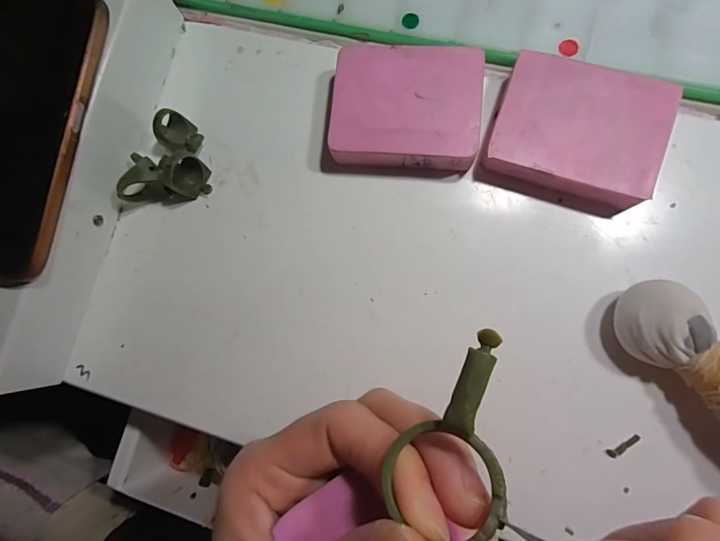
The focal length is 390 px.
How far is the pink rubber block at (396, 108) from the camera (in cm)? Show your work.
Endpoints: (330, 108), (481, 108)
True size: about 9.0 cm
Apparent size = 481 - 330 = 151 px
Distance from the camera = focal length * true size / apparent size = 390 * 9.0 / 151 = 23.2 cm
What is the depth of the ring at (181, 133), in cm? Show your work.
Endpoints: (154, 115), (198, 150)
True size: about 3.5 cm
Apparent size = sqrt((198 - 154)^2 + (150 - 115)^2) = 56 px
Distance from the camera = focal length * true size / apparent size = 390 * 3.5 / 56 = 24.4 cm
